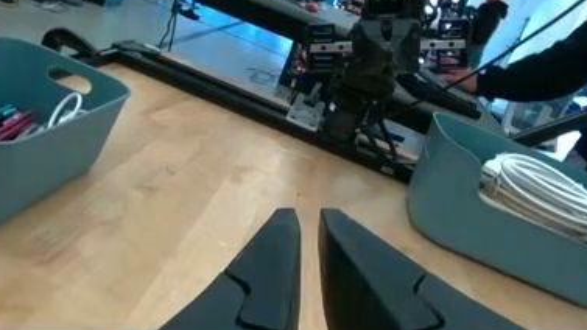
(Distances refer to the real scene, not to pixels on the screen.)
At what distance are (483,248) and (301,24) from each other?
2.272 feet

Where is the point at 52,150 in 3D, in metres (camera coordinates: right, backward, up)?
(-0.178, -0.360, 0.011)

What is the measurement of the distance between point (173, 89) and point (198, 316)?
67.6 centimetres

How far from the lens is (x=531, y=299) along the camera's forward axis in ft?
1.81

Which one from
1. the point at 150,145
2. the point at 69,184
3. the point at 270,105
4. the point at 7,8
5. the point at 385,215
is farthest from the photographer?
the point at 7,8

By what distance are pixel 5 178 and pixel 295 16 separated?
88.3 centimetres

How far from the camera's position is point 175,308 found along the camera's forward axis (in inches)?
13.10

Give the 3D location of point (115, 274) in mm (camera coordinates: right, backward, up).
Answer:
(-120, -336, -74)

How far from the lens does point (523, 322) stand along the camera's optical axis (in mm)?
496

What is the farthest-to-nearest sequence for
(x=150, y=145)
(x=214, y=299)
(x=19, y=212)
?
(x=150, y=145), (x=19, y=212), (x=214, y=299)

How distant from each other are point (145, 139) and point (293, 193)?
0.17m

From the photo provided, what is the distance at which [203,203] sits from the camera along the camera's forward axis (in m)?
0.46

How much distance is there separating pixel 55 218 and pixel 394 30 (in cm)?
39.5

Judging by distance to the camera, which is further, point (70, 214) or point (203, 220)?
point (203, 220)

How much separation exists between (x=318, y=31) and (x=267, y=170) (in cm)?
17.8

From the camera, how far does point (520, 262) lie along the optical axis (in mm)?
595

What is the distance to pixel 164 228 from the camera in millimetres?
404

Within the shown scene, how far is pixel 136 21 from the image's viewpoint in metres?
3.99

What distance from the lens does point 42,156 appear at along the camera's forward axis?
35.1cm

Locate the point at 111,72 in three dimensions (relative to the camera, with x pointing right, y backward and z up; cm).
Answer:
(-25.8, -69.1, 13.1)

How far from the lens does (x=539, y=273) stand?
1.969ft

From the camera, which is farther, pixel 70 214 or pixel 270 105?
pixel 270 105
